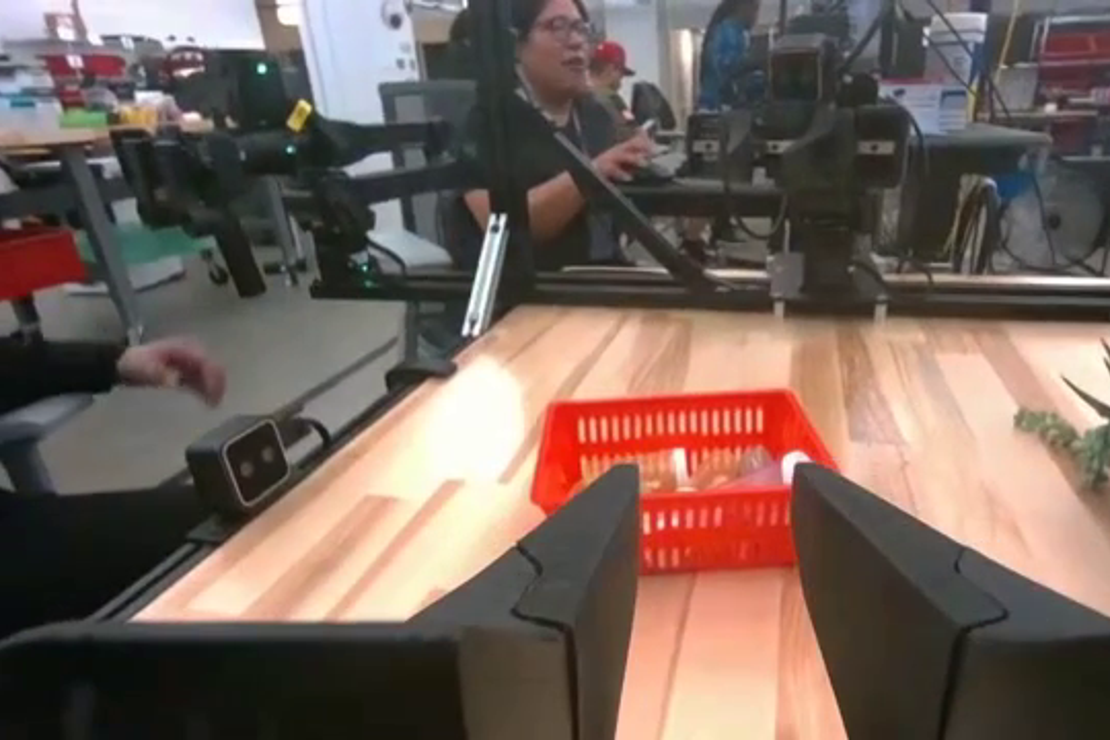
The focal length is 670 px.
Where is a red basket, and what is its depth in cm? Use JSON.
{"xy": [38, 257], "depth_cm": 262.1}
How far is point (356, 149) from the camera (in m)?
0.831
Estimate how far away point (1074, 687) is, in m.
0.045
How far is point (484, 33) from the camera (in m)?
0.695
